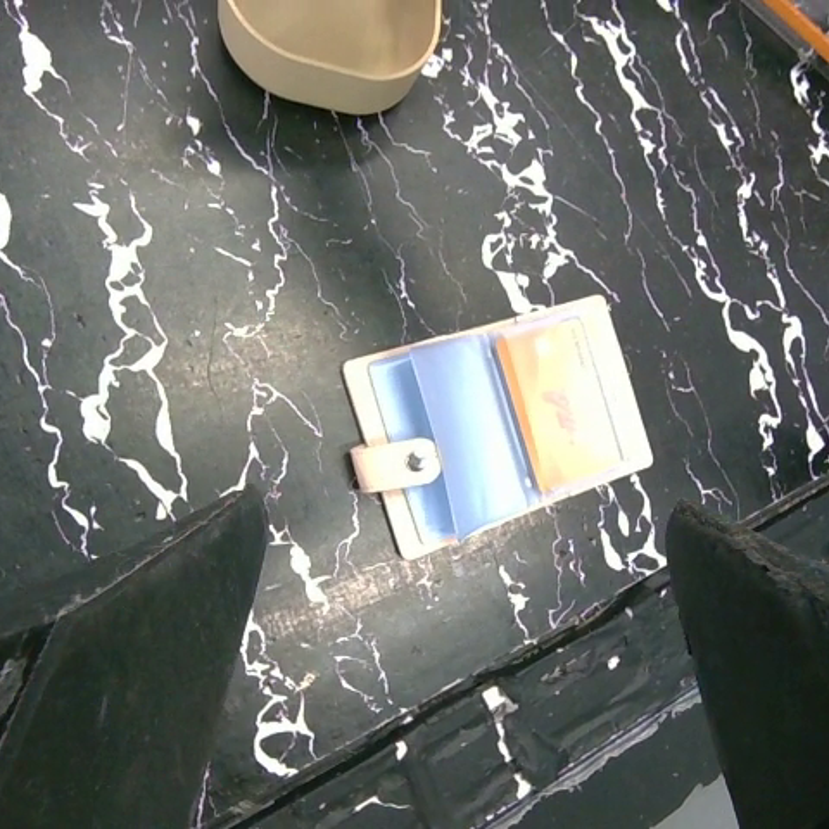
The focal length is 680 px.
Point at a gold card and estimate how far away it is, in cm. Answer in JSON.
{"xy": [550, 375], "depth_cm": 36.9}
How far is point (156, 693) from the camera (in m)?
0.098
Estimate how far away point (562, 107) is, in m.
0.403
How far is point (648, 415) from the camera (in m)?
0.406
